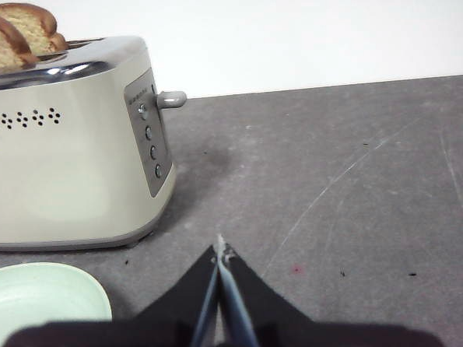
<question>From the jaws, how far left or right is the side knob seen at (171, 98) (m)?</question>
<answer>Left 0.049 m</answer>
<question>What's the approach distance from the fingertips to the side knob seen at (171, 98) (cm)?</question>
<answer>24.9 cm</answer>
